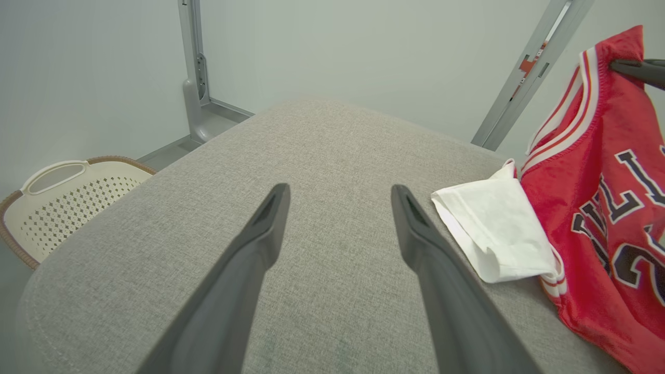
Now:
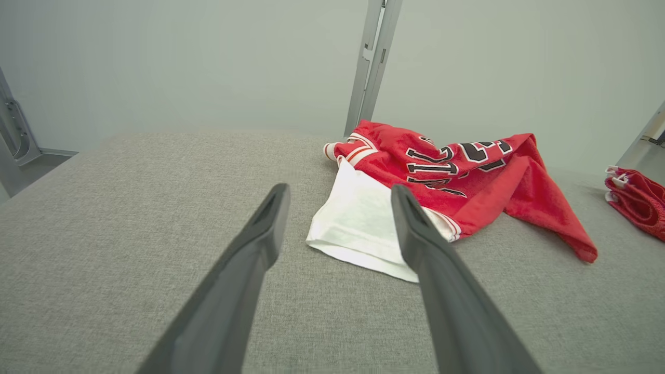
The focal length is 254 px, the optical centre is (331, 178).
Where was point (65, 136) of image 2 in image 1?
[227, 91]
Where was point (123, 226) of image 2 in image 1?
[317, 177]
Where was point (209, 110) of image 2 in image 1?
[347, 93]
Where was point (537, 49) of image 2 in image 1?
out of view
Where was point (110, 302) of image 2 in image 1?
[316, 232]
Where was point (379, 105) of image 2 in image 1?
[521, 120]
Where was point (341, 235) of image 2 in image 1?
[504, 241]
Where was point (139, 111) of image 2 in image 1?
[289, 82]
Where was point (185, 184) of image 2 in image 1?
[357, 155]
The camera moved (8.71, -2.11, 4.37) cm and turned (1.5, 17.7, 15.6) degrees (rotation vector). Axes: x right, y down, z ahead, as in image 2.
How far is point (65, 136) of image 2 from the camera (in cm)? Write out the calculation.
Same point in image 1: (227, 91)
Lens distortion: too large to triangulate
Depth by eye ~ 74.3 cm
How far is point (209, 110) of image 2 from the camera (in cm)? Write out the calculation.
Same point in image 1: (347, 93)
Lens distortion: small
Corrected for the turn = (347, 93) rotated by (-1.5, -17.7, -15.6) degrees = (245, 107)
Shift in x = 245 - 209 = 36 px
Pixels from centre = 245 - 331 = -86 px
Depth = (focal length * move right - pixels from centre * move ahead) / shift = (254 * 8.71 - (-86) * 4.37) / 36 = (2212.34 - (-375.82)) / 36 = 2588.16 / 36 = 71.9 cm
